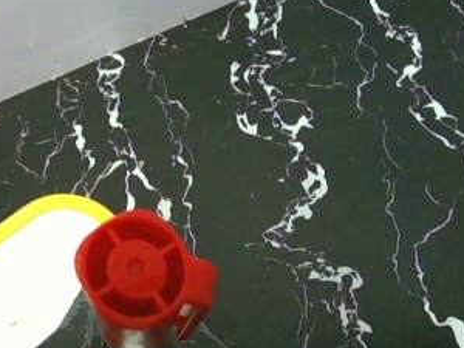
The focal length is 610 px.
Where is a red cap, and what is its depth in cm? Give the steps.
Position in the image: (143, 279)
Endpoints: (93, 304), (193, 257)
Size in the image = √((193 − 93)² + (304 − 257)²) = 110 px
True size ≈ 1.5 cm
Distance = focal length × true size / size in the image = 610 × 1.5 / 110 = 8.3 cm
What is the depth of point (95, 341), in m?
0.105
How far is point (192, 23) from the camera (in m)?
0.526
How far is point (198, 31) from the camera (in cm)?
51.7
